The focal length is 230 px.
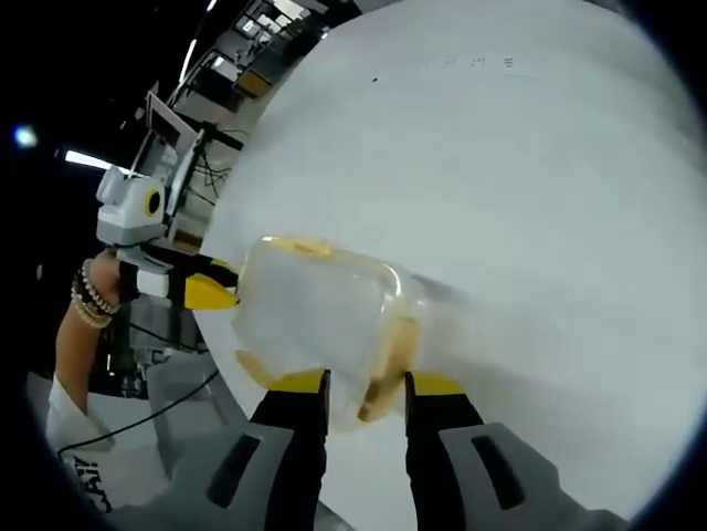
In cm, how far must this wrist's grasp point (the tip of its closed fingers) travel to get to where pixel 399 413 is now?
8.1

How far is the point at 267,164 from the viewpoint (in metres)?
0.422

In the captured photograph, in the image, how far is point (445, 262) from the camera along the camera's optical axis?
0.585 ft

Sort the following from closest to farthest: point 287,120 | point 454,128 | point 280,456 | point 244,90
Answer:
point 280,456 → point 454,128 → point 287,120 → point 244,90

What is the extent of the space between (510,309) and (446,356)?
6.0 centimetres

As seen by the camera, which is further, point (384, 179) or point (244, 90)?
point (244, 90)

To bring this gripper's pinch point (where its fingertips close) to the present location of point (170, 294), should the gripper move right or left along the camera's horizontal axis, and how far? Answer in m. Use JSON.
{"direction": "left", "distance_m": 0.172}

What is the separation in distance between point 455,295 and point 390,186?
0.415 ft

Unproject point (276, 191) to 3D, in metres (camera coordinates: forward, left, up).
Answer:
(0.363, 0.146, 0.130)

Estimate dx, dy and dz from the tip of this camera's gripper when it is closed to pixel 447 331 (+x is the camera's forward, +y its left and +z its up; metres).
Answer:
(0.038, -0.054, 0.008)

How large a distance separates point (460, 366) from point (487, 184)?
0.149 m

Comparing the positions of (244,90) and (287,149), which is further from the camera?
(244,90)

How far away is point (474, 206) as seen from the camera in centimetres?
17.2

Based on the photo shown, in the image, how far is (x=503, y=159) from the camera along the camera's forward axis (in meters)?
0.162

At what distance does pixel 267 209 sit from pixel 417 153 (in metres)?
0.264

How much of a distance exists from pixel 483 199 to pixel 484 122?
9.2 cm

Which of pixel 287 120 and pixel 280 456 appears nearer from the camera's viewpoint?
pixel 280 456

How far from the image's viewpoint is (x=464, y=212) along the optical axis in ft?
0.580

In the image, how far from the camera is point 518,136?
0.154 metres

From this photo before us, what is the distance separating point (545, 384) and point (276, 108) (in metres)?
0.776

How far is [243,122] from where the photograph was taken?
3203 millimetres

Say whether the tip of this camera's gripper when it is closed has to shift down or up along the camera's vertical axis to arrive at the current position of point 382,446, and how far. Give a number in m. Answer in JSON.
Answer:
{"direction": "down", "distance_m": 0.106}

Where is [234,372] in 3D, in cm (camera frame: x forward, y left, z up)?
(33.4, 22.2, -17.9)

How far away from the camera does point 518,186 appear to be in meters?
0.151

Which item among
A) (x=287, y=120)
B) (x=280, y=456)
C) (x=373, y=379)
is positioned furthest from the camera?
(x=287, y=120)

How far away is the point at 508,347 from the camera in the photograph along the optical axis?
0.136 metres

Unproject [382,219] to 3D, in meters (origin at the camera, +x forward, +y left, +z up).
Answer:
(0.223, -0.019, 0.048)
